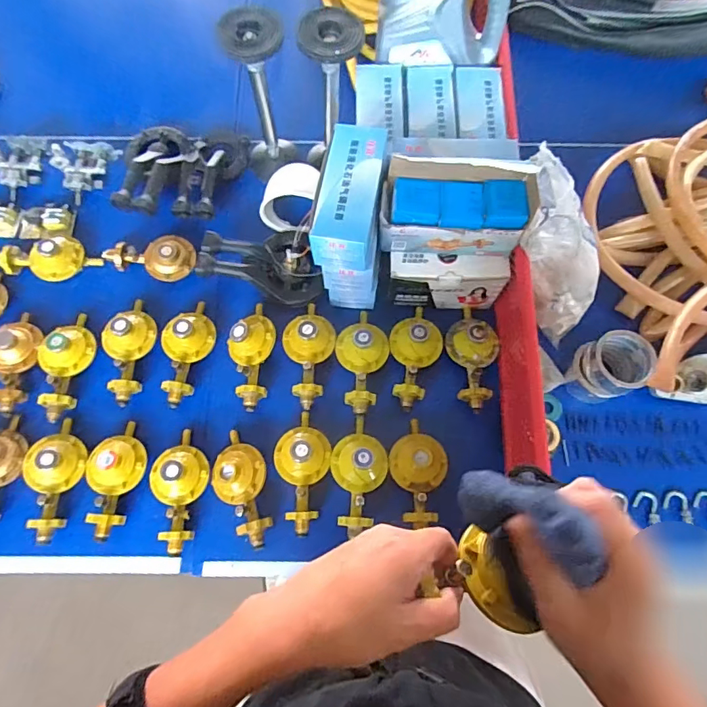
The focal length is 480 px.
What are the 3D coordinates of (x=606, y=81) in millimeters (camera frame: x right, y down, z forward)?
(559, -601, 1070)

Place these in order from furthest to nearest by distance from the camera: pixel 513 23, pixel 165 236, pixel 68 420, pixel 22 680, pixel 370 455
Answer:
pixel 22 680 → pixel 513 23 → pixel 165 236 → pixel 68 420 → pixel 370 455

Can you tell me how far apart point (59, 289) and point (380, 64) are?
66.8 cm

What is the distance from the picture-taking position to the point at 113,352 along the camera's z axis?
76.0cm

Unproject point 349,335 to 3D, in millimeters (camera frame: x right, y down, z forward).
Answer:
(-7, -29, 771)

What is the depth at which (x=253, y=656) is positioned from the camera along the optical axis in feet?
0.98

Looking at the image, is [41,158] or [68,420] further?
[41,158]

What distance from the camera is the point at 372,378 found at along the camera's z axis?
78.4cm

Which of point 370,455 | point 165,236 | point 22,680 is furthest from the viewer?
point 22,680

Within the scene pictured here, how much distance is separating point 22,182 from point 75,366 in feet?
1.33

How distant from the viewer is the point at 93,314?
0.84 metres

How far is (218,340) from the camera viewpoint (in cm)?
79.6

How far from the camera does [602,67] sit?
3.478ft

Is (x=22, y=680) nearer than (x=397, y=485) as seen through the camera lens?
No

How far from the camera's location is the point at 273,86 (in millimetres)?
1054

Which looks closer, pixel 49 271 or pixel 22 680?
pixel 49 271

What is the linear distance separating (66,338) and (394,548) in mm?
646

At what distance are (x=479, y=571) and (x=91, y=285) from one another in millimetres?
776

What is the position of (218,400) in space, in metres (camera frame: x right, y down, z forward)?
(-0.216, 0.075, 0.776)

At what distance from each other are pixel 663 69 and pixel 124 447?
1279mm

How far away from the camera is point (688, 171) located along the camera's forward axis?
2.737ft

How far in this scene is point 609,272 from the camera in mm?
821

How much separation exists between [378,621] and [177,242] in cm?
69.9
